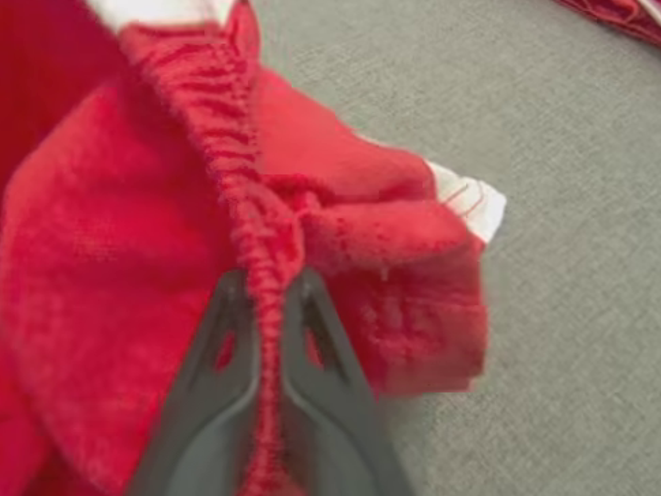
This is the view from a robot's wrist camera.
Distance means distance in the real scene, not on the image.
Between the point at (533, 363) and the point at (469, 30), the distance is 18 centimetres.
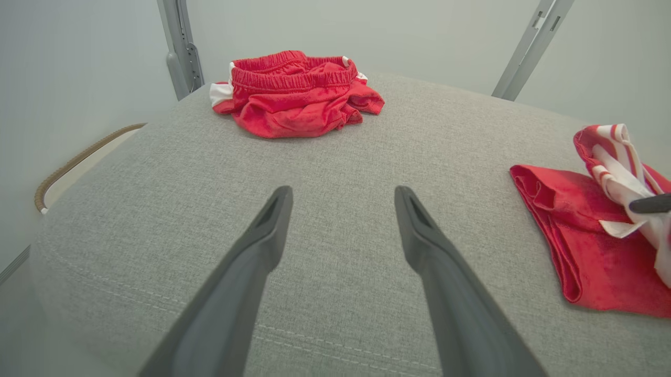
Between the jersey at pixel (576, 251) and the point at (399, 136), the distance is 20 centimetres.
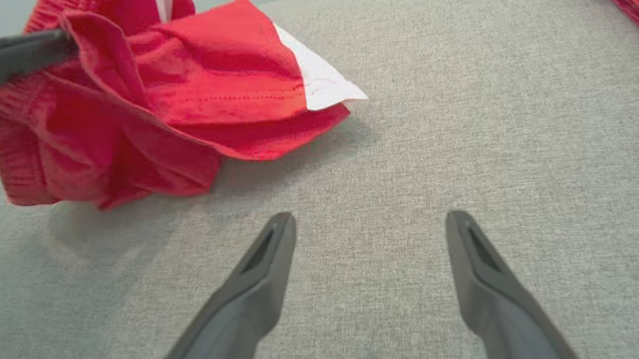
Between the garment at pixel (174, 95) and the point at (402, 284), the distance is 15 centimetres.
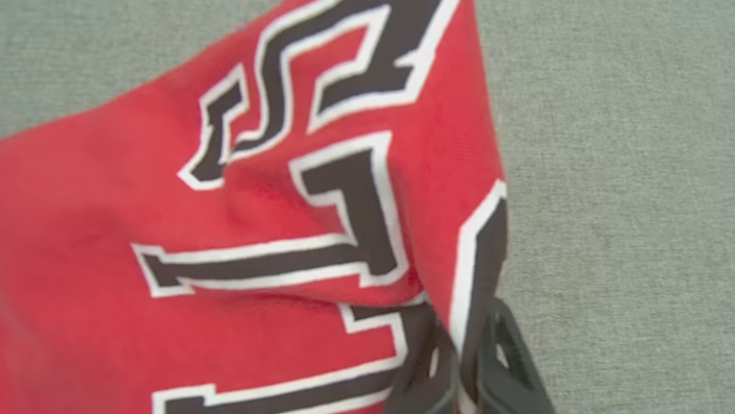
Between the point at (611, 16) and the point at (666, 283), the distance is 15 centimetres.
